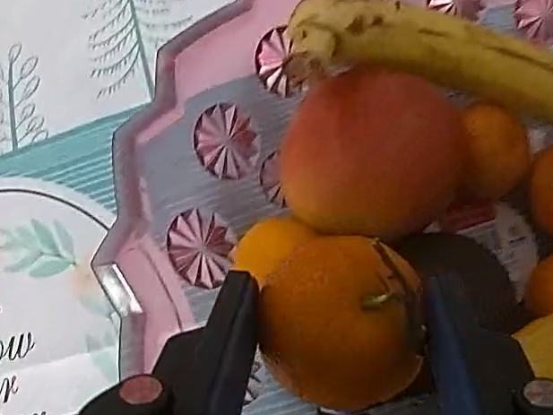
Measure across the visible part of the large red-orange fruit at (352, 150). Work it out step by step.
Physical size ≈ 6.5 cm
Endpoints: (282, 142), (465, 163)
Size in the image = √((465 − 282)² + (163 − 142)²) = 184 px
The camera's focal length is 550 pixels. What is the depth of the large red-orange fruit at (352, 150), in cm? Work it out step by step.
Distance = focal length × physical size ÷ size in the image = 550 × 6.5 ÷ 184 = 19.4 cm
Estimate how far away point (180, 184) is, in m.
0.189
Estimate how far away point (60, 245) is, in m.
0.231
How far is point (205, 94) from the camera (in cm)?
20.1
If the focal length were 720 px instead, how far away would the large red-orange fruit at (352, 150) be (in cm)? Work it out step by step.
Distance = focal length × physical size ÷ size in the image = 720 × 6.5 ÷ 184 = 25.4 cm
